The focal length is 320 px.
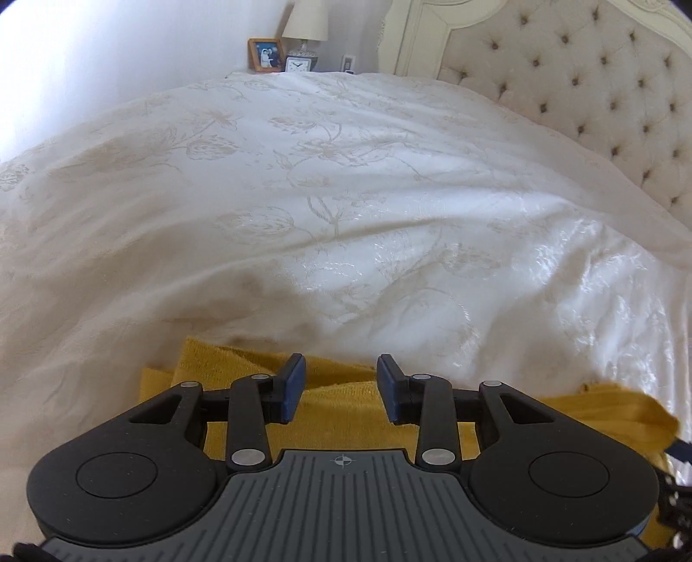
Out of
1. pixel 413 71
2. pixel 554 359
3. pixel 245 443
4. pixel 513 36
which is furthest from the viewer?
pixel 413 71

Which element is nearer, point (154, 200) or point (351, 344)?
point (351, 344)

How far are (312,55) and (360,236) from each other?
1.34m

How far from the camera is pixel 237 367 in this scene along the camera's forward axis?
0.16 metres

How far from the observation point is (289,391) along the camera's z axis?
0.337 feet

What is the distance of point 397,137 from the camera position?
1.395 feet

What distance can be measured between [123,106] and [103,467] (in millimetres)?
535

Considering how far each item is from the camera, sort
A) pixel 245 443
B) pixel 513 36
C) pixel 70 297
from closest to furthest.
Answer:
pixel 245 443
pixel 70 297
pixel 513 36

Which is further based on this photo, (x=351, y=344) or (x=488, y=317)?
(x=488, y=317)

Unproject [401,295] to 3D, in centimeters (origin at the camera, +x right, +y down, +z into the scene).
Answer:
(4.1, 0.5, 22.6)

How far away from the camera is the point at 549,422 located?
69 mm

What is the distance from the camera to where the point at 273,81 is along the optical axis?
49.7 centimetres

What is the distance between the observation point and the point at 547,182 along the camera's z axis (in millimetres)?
453

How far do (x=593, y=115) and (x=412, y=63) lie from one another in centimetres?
69.9

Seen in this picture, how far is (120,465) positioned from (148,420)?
0.03 metres

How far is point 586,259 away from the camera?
321 mm

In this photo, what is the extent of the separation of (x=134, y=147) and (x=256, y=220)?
0.694 feet

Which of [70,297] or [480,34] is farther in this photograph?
[480,34]

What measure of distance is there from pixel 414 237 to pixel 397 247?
0.079 feet

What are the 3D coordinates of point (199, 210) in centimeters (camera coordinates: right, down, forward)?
(-11.8, -6.4, 24.2)

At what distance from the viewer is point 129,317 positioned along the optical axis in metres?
0.17

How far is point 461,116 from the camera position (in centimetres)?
62.0

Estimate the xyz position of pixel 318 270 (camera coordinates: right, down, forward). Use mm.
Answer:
(-17, -13, 226)
